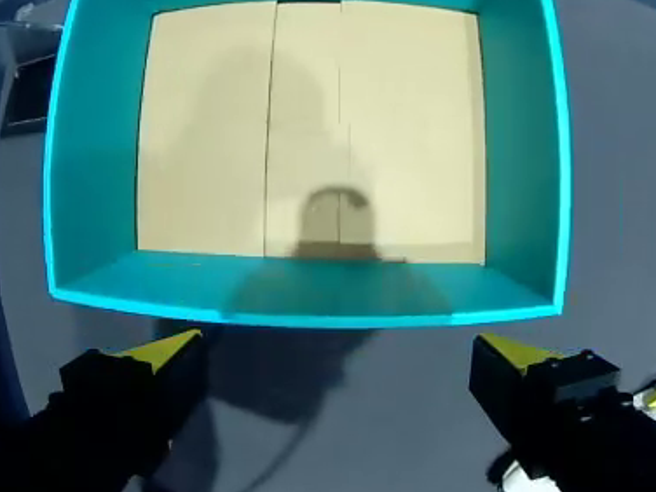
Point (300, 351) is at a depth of thirty-seven centimetres.
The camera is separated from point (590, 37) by thirty-one centimetres.
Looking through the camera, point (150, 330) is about thirty-seven centimetres away.
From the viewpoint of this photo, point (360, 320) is twenty-two centimetres away.
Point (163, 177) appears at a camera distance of thirty-four centimetres.
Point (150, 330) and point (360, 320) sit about twenty-seven centimetres from each other.
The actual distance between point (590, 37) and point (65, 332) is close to seventy-five centimetres.
